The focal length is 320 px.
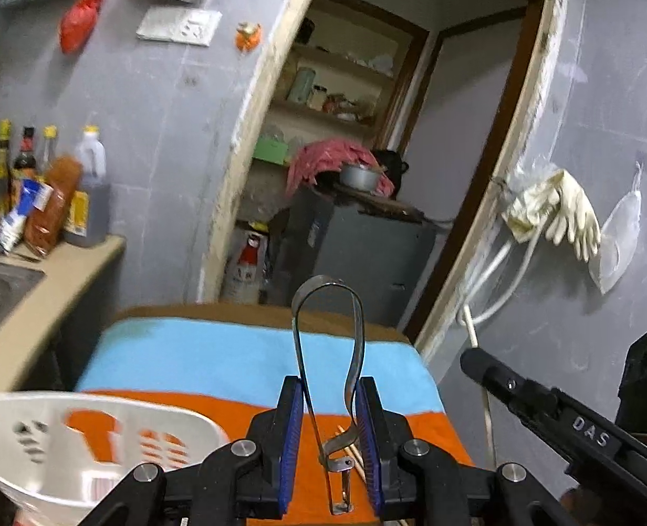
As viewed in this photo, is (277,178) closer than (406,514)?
No

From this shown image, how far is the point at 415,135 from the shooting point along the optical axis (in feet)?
5.64

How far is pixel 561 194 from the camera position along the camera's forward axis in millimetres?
653

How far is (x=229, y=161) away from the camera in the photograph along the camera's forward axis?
0.67m

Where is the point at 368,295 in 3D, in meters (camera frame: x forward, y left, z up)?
(1.330, -0.188, -0.132)

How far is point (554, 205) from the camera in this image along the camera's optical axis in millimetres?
674

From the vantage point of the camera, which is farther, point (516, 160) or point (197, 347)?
point (516, 160)

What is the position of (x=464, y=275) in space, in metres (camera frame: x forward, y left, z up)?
(0.925, -0.430, -0.030)

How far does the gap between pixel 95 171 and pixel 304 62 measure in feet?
5.40

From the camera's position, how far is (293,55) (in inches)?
66.25

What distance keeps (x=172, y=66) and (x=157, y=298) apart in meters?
0.56

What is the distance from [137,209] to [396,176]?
144.8cm

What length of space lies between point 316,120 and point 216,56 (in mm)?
1446

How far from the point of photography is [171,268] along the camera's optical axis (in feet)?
2.37

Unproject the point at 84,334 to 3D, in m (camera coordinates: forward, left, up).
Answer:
(0.703, 0.665, -0.175)

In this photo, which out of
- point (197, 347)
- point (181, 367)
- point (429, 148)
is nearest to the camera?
point (181, 367)

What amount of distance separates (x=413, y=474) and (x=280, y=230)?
5.551 feet

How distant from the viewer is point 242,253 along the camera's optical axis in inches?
67.23

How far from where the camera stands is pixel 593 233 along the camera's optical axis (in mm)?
576

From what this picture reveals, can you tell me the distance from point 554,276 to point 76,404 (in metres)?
0.99

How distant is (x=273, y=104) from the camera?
1.81 metres

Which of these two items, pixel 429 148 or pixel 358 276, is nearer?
pixel 358 276

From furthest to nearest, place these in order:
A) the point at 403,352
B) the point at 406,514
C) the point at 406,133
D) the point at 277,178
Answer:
1. the point at 277,178
2. the point at 406,133
3. the point at 403,352
4. the point at 406,514
